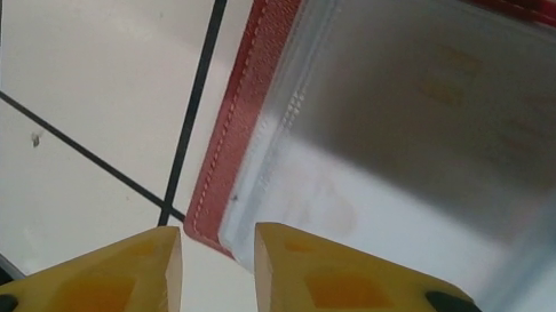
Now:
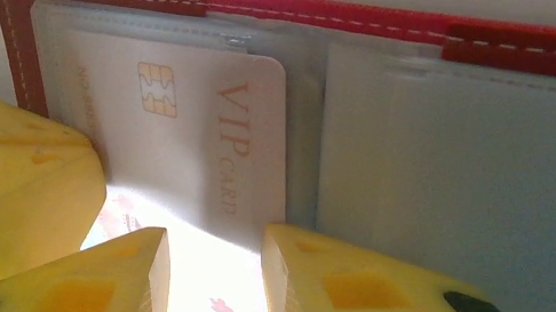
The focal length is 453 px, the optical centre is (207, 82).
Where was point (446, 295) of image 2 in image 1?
on the gripper
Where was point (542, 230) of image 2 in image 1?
out of view
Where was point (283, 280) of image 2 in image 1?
on the gripper
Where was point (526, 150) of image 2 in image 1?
out of view
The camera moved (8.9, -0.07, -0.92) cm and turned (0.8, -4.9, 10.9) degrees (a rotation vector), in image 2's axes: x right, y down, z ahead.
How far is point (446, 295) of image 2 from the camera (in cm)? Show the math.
Match in image 1: it moves with the camera, so can't triangulate
Depth ≈ 6.1 cm
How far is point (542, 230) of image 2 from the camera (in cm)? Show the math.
Match in image 1: out of view, so can't triangulate
Depth ≈ 6.4 cm
